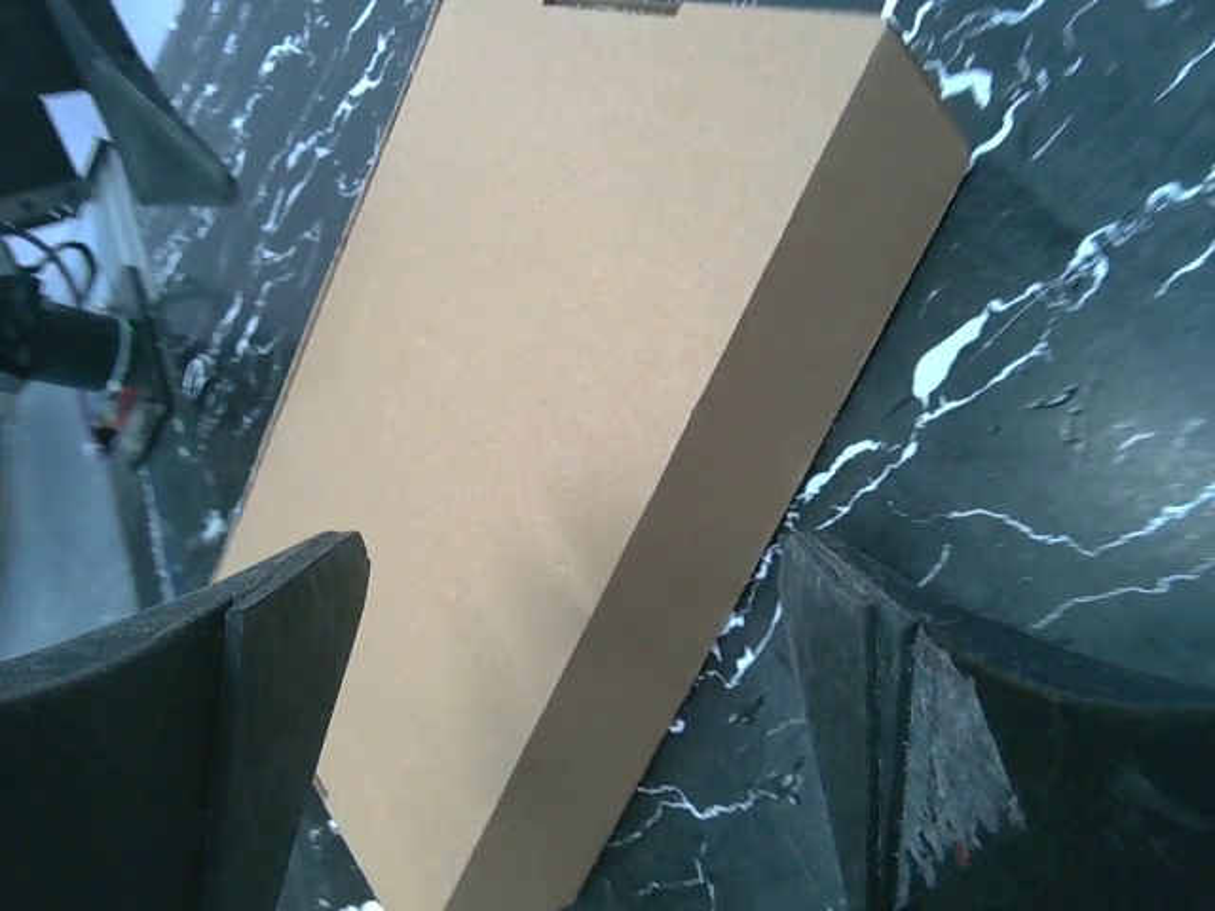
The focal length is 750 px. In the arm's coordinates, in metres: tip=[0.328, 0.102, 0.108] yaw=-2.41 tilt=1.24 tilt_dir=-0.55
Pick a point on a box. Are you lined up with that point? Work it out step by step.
Box: at (638, 232)
Going straight down, the gripper lands at: (653, 560)
Offset right in the picture ≈ 0.000 m
Offset up in the picture ≈ 0.083 m
Picture right, in the arm's axes = (cos(yaw), sin(yaw)) = (cos(-2.41), sin(-2.41)) = (-0.744, -0.668)
Picture up, in the arm's axes = (-sin(yaw), cos(yaw)) = (0.668, -0.744)
Move = offset right * picture right + offset up * picture up = 0.000 * (-0.744, -0.668) + 0.083 * (0.668, -0.744) = (0.055, -0.062) m
Goal = tip + move = (0.328, 0.102) + (0.055, -0.062) = (0.383, 0.040) m
Distance to move = sqrt(0.055^2 + (-0.062)^2) = 0.083 m
Lined up (within 0.02 m)? 0.083 >= 0.02, so no
